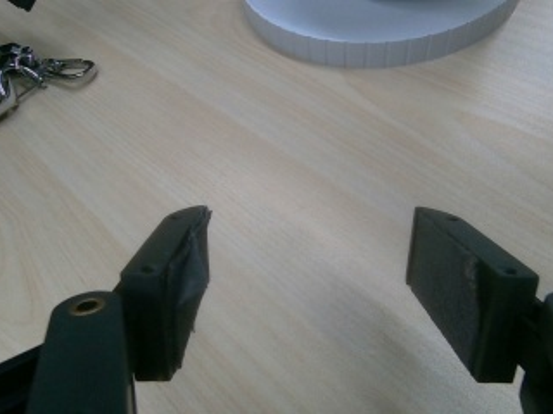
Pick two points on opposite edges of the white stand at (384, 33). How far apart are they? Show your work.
Actual span ≈ 12.4 cm
Endpoints: (260, 33), (488, 33)
Span in pixels = 488 - 260 = 228 px
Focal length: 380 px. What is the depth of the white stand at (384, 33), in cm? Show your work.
Distance from the camera = focal length · actual span / span in pixels = 380 · 12.4 / 228 = 20.7 cm
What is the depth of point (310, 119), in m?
0.19
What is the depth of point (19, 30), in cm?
27.0
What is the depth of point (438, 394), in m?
0.12
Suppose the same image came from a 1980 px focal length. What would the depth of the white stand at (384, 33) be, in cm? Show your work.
Distance from the camera = focal length · actual span / span in pixels = 1980 · 12.4 / 228 = 107.7 cm
